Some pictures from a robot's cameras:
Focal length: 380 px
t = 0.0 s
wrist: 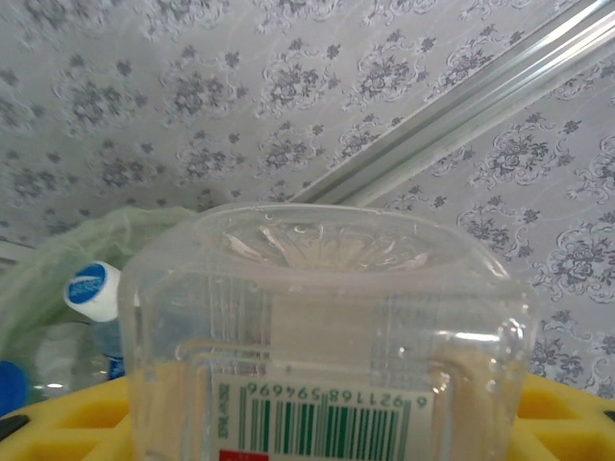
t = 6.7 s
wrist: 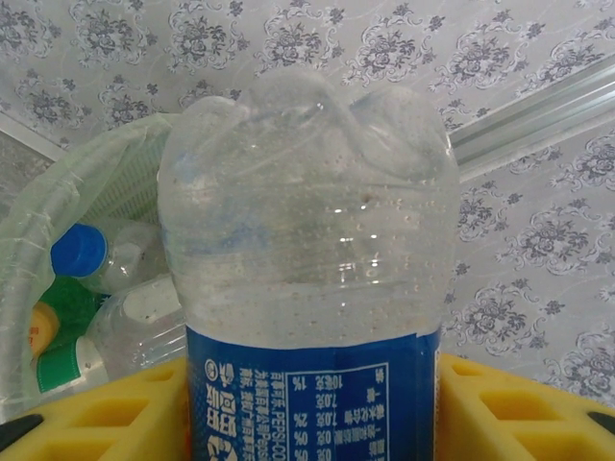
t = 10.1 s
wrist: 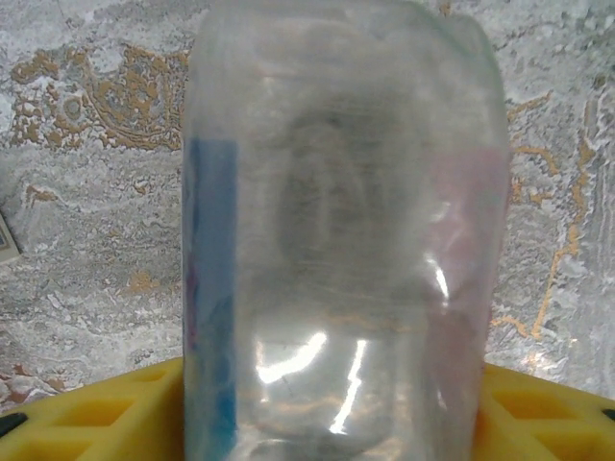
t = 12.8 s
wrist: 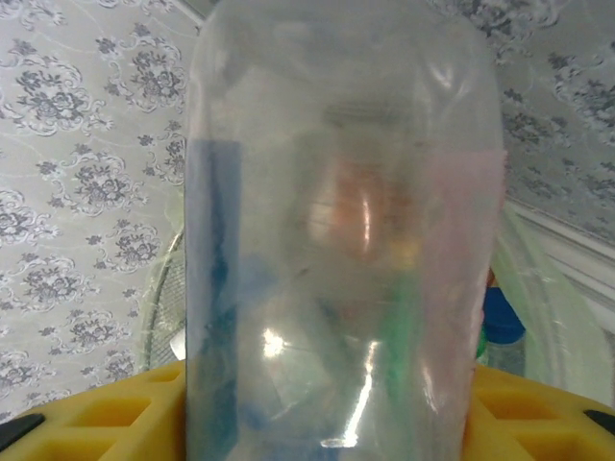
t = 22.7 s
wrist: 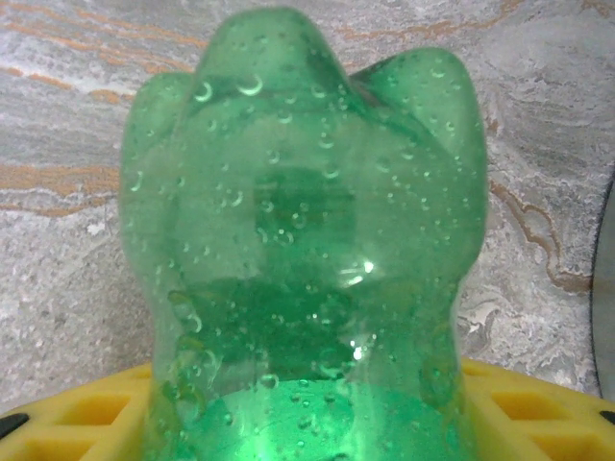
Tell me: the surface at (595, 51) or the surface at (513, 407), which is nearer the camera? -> the surface at (513, 407)
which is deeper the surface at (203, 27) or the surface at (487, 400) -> the surface at (203, 27)
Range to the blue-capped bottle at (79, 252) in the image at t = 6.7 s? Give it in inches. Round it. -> 8 inches
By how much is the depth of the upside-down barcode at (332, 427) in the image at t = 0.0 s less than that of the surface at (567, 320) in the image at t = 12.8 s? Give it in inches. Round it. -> 3 inches
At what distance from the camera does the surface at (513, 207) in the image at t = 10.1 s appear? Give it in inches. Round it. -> 4 inches
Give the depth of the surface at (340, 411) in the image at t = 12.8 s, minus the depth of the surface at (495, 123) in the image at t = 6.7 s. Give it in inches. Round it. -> -13 inches
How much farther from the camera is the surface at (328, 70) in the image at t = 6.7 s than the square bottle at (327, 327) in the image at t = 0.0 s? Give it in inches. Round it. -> 12 inches
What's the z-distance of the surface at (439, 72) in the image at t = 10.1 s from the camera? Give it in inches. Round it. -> 4 inches
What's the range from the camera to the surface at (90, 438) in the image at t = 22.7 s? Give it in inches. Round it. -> 2 inches
